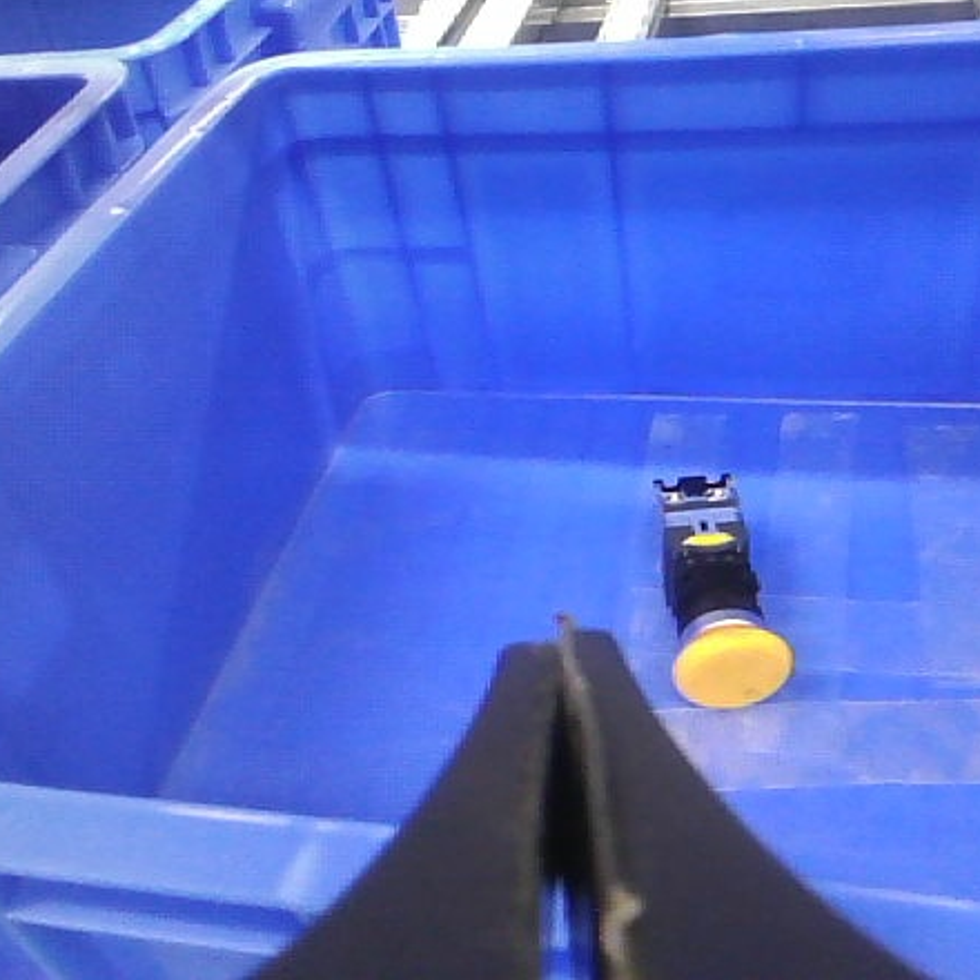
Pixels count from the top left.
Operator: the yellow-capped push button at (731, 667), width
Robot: Somewhere near 3.8 cm.
